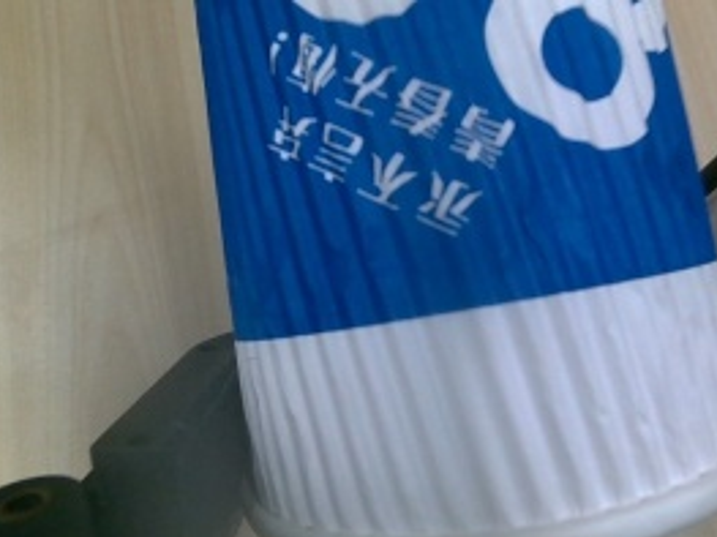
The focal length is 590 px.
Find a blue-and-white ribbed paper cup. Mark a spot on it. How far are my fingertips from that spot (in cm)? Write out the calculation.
Where the fingertips would meet: pixel (473, 361), depth ≈ 11.2 cm
Blue-and-white ribbed paper cup: pixel (505, 421), depth ≈ 6.0 cm
Forward = object depth - fingertip depth = 6.0 - 11.2 = -5.2 cm
Right of the fingertips ≈ -0.1 cm
Down from the fingertips ≈ 0.3 cm
Distance = √(forward² + right² + down²) = √((-5.2)² + (-0.1)² + 0.3²) = 5.2 cm
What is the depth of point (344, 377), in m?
0.063
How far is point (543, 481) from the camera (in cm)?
6.0
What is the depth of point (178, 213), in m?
0.222
